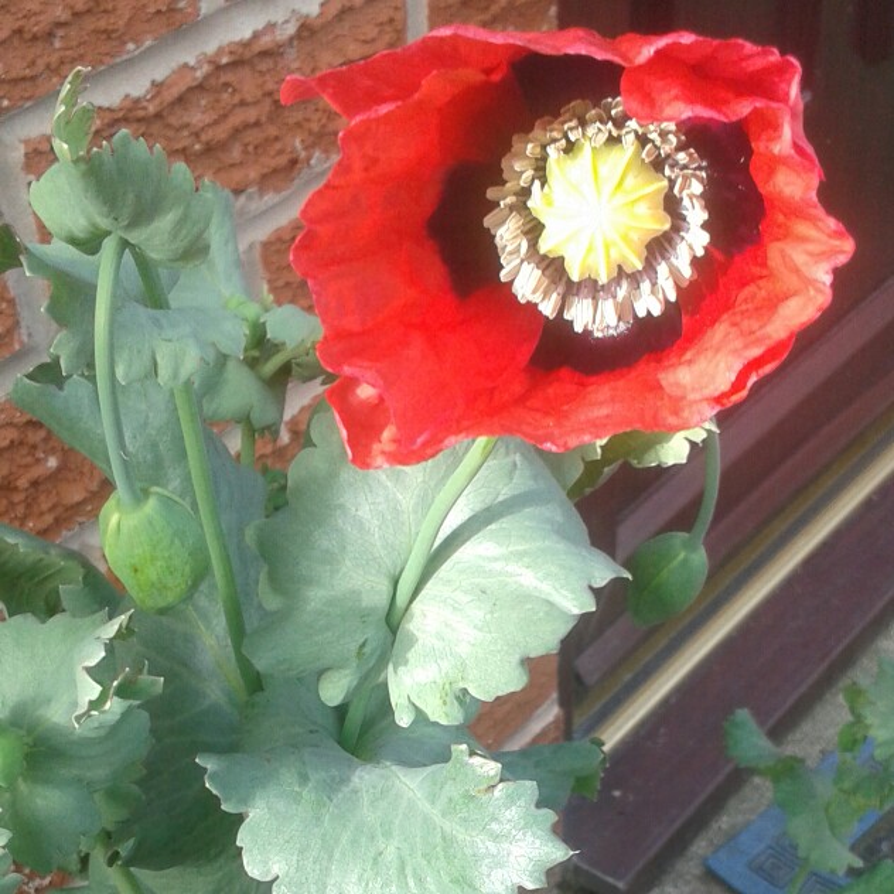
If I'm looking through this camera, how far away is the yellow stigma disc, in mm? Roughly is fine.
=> Its depth is about 334 mm.
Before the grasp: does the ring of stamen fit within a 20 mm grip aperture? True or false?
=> false
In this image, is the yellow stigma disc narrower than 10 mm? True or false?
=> false
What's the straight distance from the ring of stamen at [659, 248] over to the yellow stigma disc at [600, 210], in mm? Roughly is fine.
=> About 24 mm.
